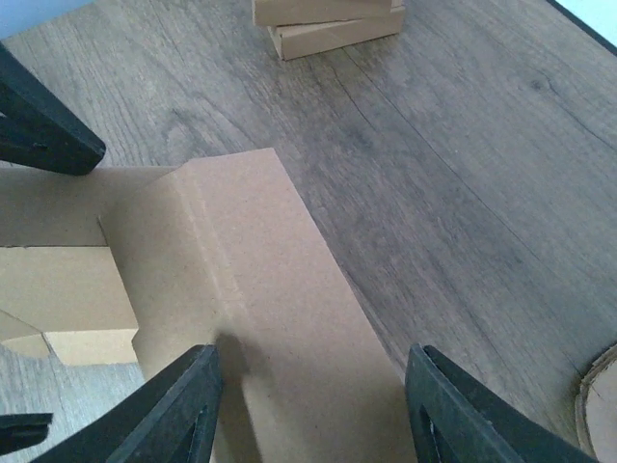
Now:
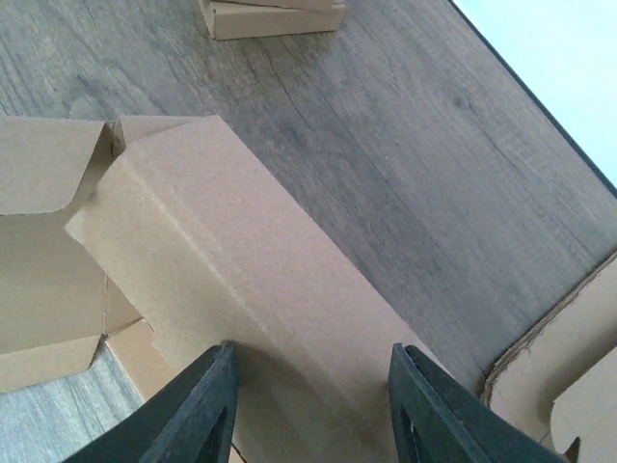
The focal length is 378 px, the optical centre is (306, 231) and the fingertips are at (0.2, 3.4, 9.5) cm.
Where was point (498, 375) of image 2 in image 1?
[596, 375]
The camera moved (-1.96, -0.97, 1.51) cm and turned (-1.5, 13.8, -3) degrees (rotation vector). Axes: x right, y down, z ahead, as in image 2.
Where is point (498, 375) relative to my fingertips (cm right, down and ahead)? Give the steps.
Match in image 1: (596, 375)
Lens distortion: small
Corrected for the turn = (596, 375) rotated by (1.5, -13.8, 3) degrees = (464, 356)
Shift in x = 464 - 498 = -34 px
Pixels from centre = 464 - 306 = 158 px
Depth = (focal length × move right - pixels from centre × move ahead) / shift = (378 × (-1.96) - 158 × 1.51) / (-34) = (-740.88 - 238.58) / (-34) = -979.46 / (-34) = 28.8 cm
Right of the camera ≈ 14.8 cm
Down from the camera ≈ 11.1 cm
From the fingertips = (right, down, depth) - fingertips = (14.8, 11.1, 28.8) - (0.2, 3.4, 9.5) = (14.6, 7.7, 19.3) cm
If I closed now, would that point be between the fingertips? no
